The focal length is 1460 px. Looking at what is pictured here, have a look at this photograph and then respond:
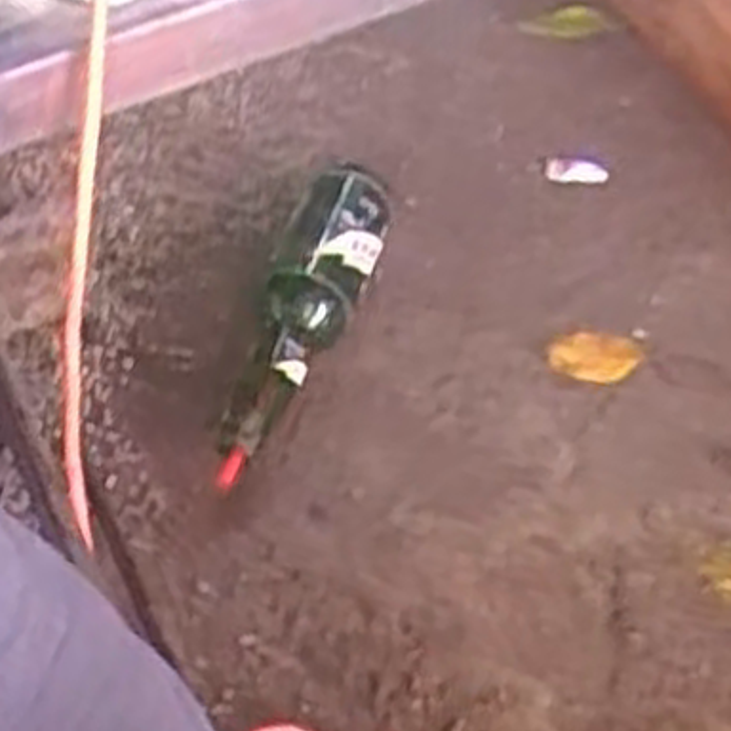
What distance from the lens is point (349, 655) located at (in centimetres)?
84.1

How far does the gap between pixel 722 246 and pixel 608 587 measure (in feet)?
1.03

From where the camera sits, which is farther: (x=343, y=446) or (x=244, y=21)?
(x=343, y=446)

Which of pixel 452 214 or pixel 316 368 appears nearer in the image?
pixel 316 368

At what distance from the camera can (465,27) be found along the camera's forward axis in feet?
3.94

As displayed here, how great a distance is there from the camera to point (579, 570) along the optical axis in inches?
35.44

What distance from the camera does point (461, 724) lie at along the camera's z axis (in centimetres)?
81.9

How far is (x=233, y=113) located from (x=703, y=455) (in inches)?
18.40

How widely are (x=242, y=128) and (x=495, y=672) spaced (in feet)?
1.65

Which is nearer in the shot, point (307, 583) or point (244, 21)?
point (244, 21)

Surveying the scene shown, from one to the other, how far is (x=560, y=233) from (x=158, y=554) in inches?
16.52

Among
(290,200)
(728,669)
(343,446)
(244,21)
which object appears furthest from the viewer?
(290,200)

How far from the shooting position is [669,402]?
101.0 centimetres

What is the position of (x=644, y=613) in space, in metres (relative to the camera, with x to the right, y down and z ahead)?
(0.166, 0.148, 0.886)

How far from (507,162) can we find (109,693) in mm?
744

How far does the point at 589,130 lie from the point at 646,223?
9.7cm

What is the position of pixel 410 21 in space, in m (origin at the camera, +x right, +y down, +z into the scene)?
(0.035, -0.275, 1.184)

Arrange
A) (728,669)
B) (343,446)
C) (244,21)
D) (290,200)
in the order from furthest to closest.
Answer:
(290,200)
(343,446)
(728,669)
(244,21)

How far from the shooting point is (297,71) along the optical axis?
3.999 feet

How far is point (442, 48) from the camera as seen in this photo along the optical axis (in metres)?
1.20

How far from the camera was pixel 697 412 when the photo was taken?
1.01 meters

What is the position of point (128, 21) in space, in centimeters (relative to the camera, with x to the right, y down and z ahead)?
(-9.6, -14.0, 59.1)

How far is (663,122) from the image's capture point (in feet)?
3.81
